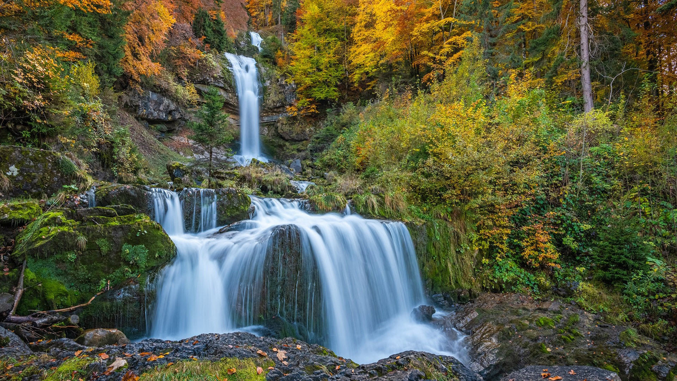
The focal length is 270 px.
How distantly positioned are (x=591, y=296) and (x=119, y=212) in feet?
33.7

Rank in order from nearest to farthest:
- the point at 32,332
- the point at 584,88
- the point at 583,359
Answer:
the point at 32,332, the point at 583,359, the point at 584,88

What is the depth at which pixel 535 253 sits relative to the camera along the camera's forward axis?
6625 mm

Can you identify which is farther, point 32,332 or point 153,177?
point 153,177

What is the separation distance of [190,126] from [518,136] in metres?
11.2

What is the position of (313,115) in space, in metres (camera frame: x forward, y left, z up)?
(21.77, 1.99, 6.07)

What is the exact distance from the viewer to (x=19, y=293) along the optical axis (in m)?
3.51

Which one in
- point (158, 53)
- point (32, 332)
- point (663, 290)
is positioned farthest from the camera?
point (158, 53)

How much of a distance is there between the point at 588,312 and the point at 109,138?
14.6m

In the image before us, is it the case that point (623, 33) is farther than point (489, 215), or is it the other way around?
point (623, 33)

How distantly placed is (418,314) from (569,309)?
3198mm

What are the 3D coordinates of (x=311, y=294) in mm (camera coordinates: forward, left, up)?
(5582, 556, -2160)

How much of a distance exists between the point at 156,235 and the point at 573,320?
825 centimetres

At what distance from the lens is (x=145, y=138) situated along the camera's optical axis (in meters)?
15.2

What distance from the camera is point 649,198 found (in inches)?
258

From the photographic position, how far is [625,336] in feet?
15.5

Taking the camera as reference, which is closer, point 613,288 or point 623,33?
point 613,288

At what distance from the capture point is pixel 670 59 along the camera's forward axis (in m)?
10.2

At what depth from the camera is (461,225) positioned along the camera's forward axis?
736 centimetres

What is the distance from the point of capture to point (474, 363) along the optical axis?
4594 mm

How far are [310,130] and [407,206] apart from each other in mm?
15099

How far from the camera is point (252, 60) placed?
80.3 ft

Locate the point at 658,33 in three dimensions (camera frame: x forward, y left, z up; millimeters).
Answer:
(10734, -12829, 6291)
